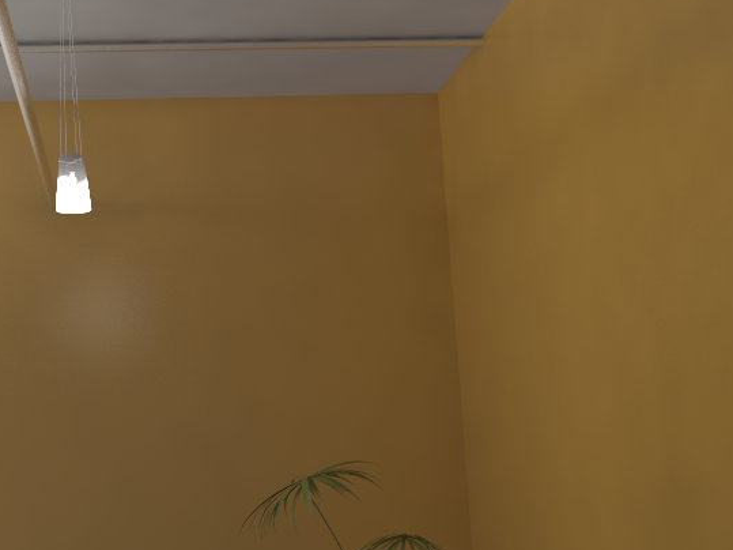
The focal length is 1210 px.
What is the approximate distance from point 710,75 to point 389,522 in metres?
4.25

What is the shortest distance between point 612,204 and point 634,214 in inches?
9.5

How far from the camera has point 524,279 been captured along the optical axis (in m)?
6.94

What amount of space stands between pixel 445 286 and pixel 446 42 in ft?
5.73

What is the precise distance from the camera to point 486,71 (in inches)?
296

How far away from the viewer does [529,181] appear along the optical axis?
6.80m

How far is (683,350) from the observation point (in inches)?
198

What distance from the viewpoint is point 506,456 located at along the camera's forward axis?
24.1 ft

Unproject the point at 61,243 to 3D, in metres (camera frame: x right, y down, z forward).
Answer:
(-2.03, -0.22, 7.94)

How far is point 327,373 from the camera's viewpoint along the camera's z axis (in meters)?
8.14

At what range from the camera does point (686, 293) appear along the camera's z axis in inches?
197

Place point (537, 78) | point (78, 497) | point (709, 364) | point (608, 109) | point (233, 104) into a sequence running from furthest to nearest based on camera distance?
point (233, 104), point (78, 497), point (537, 78), point (608, 109), point (709, 364)

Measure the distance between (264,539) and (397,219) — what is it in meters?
2.36

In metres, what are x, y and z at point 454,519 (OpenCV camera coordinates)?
(0.59, 1.65, 8.14)

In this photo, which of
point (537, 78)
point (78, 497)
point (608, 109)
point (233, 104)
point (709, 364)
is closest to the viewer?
point (709, 364)

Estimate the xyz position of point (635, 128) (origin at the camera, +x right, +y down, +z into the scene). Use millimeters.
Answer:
(1174, -637, 5424)

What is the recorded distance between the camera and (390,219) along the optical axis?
8404 mm

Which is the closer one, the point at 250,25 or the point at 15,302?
the point at 250,25

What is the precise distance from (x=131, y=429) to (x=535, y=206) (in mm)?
3038

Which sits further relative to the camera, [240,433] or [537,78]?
[240,433]

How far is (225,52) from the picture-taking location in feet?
24.4

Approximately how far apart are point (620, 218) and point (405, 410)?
9.78 ft

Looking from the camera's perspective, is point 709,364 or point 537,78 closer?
point 709,364
